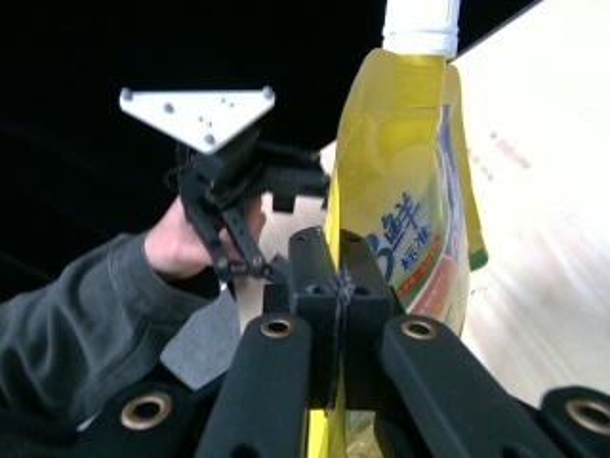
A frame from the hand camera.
Measured in 3D, the distance from the point at x=317, y=142 to the point at x=31, y=191 is 82 centimetres.
The photo places the point at x=182, y=20 at a depth of 86 centimetres.
The point at x=182, y=20 and the point at x=96, y=287 are 69 centimetres apart.
The point at x=44, y=405 appears at a camera distance of 42 centimetres.
Depth-wise, the point at x=317, y=142 exceeds the point at x=498, y=378 by 85 centimetres.
Relative to the camera, the point at x=130, y=371 sits at a depth of 41 centimetres.
